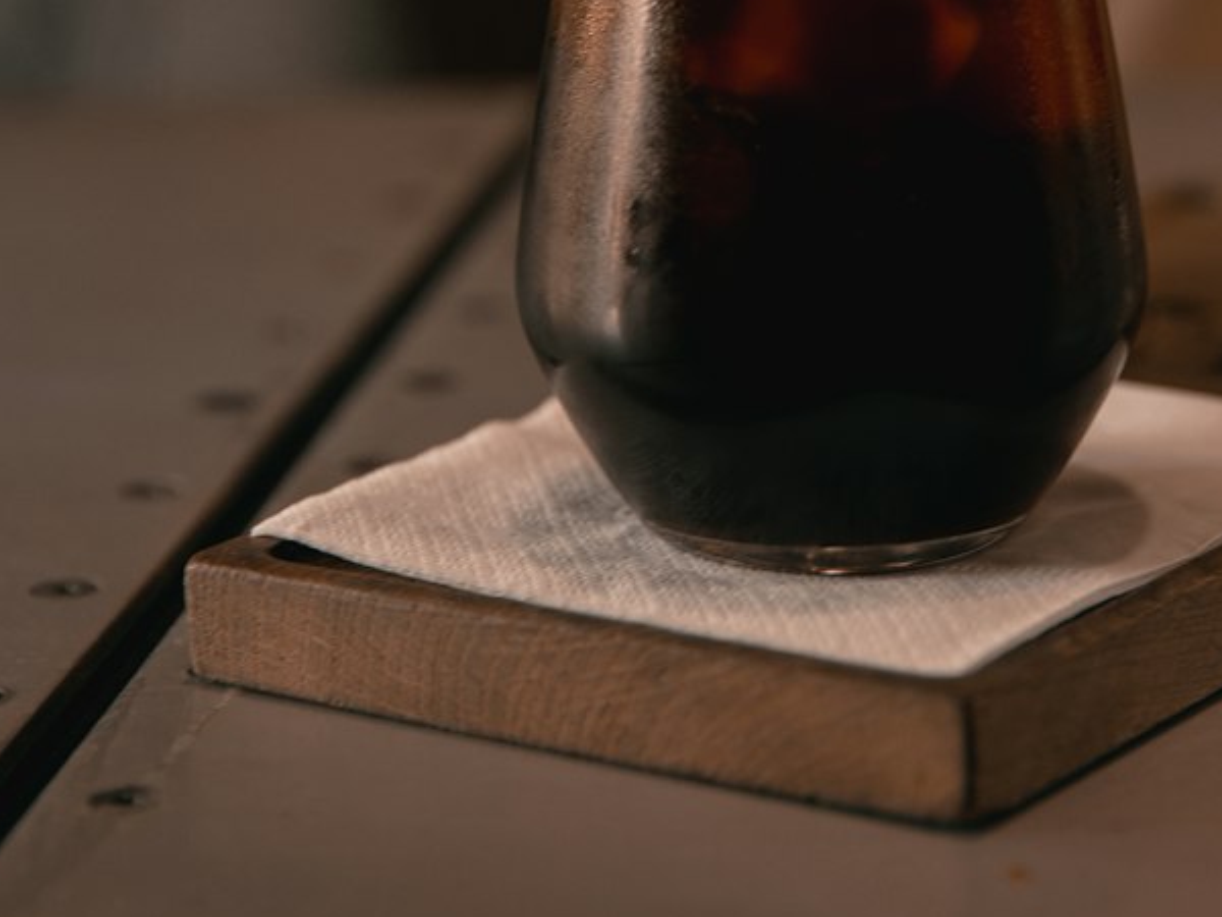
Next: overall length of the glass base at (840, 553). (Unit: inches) Roughly 2.0 in at its longest.
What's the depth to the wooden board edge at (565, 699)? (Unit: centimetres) Its depth is about 64.5 cm.
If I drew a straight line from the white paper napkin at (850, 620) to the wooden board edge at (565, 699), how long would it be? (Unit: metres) ~0.039 m
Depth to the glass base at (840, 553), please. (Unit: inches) About 26.3 in.
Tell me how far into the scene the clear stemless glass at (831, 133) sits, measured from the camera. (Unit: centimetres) Roughly 65.4 cm from the viewpoint.
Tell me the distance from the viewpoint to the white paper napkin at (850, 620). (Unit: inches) It's roughly 25.3 in from the lens.
